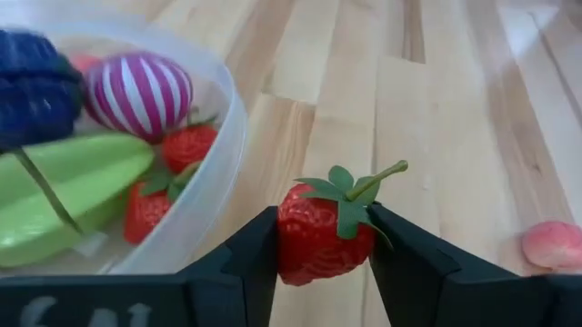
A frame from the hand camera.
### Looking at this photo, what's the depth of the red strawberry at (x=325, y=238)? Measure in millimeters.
Maybe 86 mm.

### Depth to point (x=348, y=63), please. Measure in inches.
Estimated at 9.9 in.

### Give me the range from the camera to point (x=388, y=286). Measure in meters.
Roughly 0.083 m from the viewpoint.

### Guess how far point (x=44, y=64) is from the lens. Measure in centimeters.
It's roughly 11.4 cm from the lens.

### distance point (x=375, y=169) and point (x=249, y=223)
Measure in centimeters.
roughly 12.5 cm

